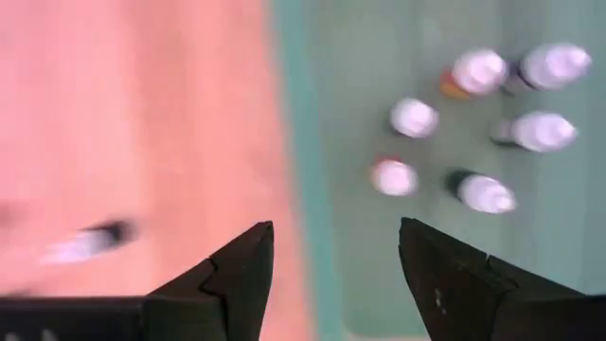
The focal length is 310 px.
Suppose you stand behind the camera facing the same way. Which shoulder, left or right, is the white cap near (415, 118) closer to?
right
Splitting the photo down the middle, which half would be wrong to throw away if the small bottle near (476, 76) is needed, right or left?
right
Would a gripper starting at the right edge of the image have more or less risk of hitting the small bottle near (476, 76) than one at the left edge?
more
